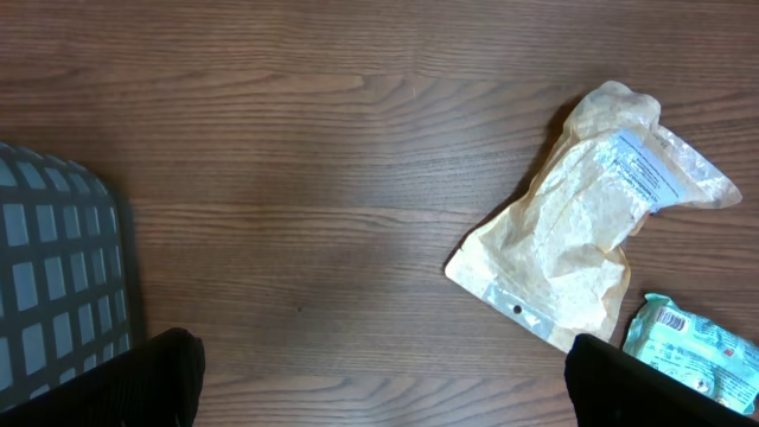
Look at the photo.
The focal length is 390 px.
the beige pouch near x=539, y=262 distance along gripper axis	0.209 meters
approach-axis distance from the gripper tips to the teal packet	0.191 meters
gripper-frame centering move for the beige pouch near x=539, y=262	right: 0.136 meters / down: 0.111 meters
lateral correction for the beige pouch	right: 0.136 meters
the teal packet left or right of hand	right
